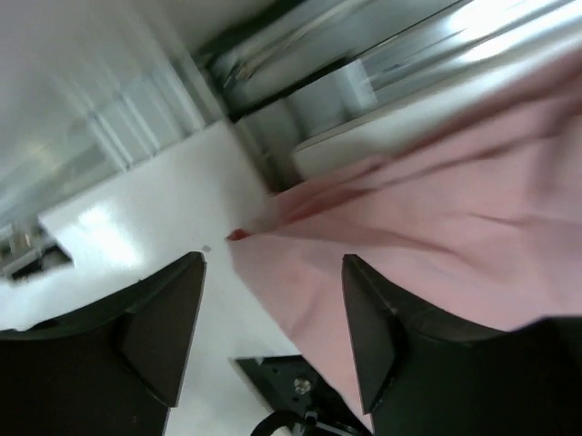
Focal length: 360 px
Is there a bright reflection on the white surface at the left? Yes, a bright spot of light reflects off the white surface there.
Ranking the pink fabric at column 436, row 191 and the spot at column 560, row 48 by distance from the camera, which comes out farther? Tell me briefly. The pink fabric at column 436, row 191 is the more distant one.
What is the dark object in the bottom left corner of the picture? A black gripper finger
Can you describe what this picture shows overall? Two dark gripper fingers reach in from the bottom of a blurry close-up view. Soft pink cloth spreads across the right side, lying over a glossy white surface. Silvery, shiny metallic-looking parts run along the top.
